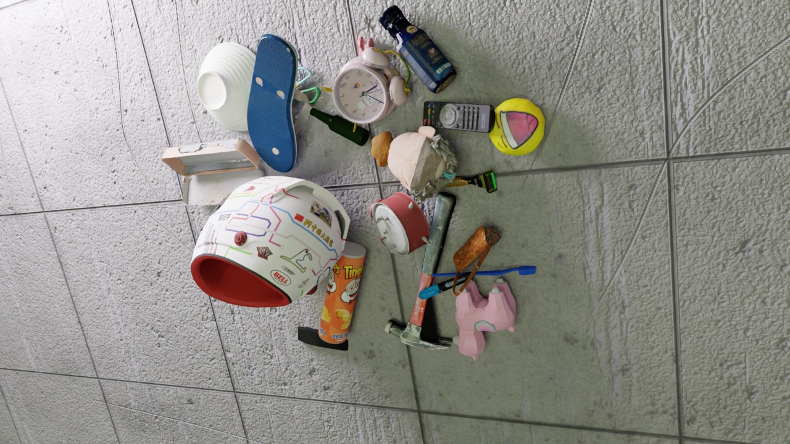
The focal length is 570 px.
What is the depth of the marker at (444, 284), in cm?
104.6
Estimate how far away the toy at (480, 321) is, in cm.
105.2
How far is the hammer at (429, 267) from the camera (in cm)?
108.0
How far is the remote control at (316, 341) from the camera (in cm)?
125.3
